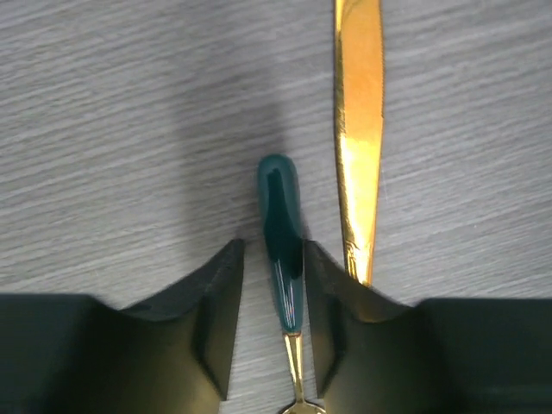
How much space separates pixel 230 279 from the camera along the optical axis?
0.11 metres

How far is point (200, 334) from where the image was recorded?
68 millimetres

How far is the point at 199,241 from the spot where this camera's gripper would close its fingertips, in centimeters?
3.2

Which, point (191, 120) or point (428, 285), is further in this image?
point (428, 285)

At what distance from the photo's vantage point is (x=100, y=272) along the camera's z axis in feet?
0.50

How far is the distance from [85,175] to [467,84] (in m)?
0.16

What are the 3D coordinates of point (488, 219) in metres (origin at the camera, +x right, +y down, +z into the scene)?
(0.099, 0.006, 0.156)

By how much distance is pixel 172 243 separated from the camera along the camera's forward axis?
14.9 cm

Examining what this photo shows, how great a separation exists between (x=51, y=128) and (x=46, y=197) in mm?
29

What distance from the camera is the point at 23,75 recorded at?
124mm

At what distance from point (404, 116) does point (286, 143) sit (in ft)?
0.16

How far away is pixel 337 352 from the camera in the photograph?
0.212 feet

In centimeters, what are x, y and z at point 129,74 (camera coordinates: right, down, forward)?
(-5.6, -5.0, 12.6)

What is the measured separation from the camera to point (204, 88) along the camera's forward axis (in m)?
0.13

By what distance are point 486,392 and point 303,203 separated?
119 millimetres

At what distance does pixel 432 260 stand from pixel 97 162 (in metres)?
0.16

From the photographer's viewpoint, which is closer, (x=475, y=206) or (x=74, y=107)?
(x=74, y=107)

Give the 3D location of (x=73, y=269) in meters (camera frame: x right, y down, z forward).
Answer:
(-0.091, 0.028, 0.150)

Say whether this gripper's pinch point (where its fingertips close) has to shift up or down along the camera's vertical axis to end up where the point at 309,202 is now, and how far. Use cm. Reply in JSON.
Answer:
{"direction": "up", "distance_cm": 2.0}

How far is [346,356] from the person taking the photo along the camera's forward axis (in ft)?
0.18

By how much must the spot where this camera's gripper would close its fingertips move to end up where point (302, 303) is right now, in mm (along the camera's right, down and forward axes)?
(14, 27, 7)

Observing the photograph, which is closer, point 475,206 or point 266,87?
point 266,87

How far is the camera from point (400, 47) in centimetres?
13.0

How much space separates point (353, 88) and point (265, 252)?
7.9 centimetres

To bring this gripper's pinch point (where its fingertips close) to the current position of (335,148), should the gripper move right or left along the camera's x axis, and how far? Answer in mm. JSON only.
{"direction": "right", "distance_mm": 27}
